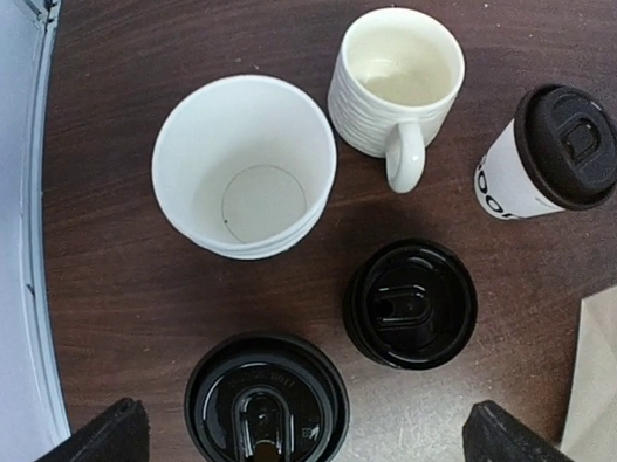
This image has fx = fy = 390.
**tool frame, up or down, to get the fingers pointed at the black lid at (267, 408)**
down

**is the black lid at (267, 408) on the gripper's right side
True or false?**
False

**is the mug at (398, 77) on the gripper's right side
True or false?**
True

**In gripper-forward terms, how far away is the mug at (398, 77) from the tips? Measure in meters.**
0.289

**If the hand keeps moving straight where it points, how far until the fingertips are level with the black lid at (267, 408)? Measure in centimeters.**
6.4

